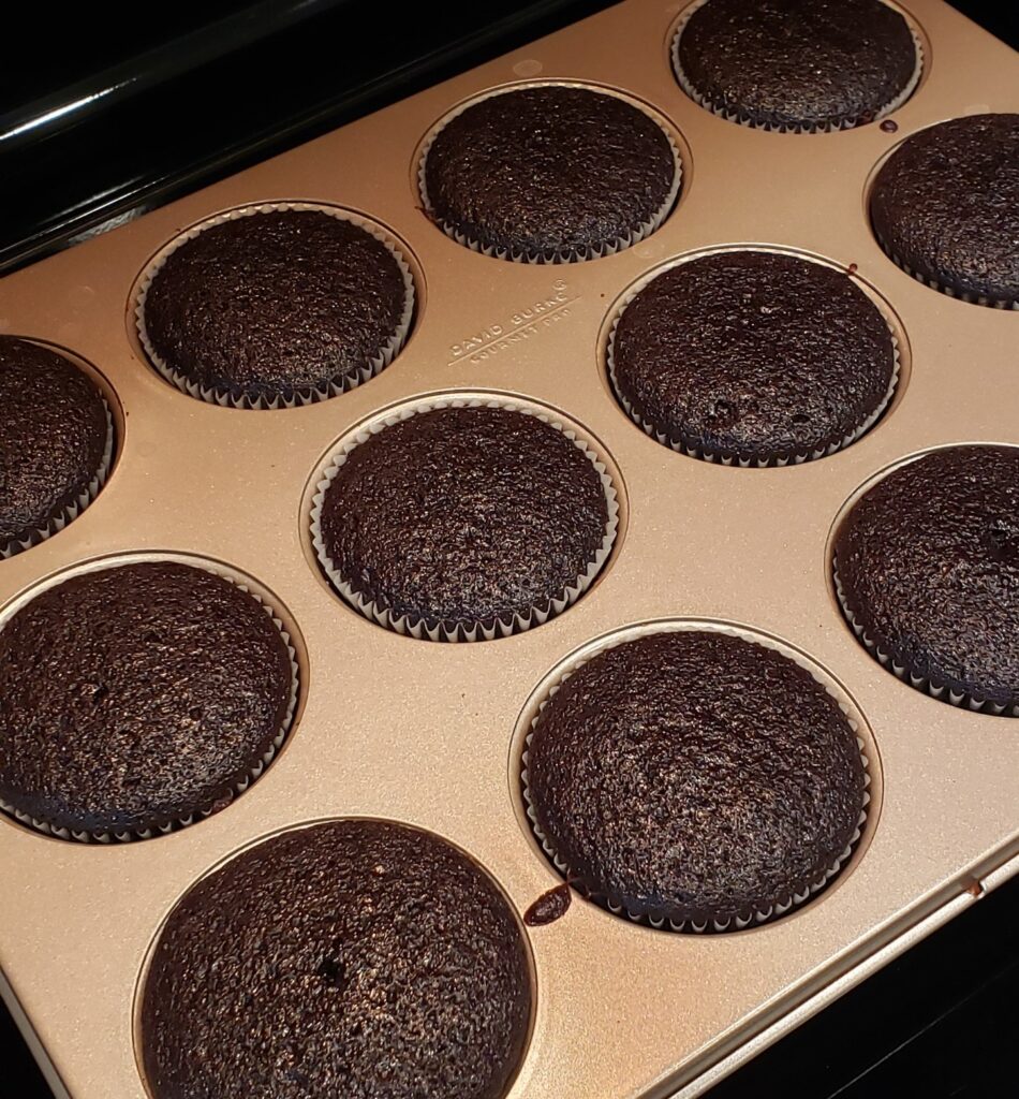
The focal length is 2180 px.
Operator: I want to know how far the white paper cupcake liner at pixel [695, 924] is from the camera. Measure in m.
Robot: Roughly 0.411 meters.
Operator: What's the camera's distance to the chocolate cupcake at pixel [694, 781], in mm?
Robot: It's about 418 millimeters away.
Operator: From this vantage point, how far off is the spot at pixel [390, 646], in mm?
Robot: 437 millimeters from the camera.
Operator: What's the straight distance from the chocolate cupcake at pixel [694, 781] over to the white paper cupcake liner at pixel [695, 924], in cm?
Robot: Somewhere around 2.7 centimeters.
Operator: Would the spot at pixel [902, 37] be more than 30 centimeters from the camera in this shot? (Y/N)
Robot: Y
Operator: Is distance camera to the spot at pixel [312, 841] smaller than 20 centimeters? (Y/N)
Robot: N
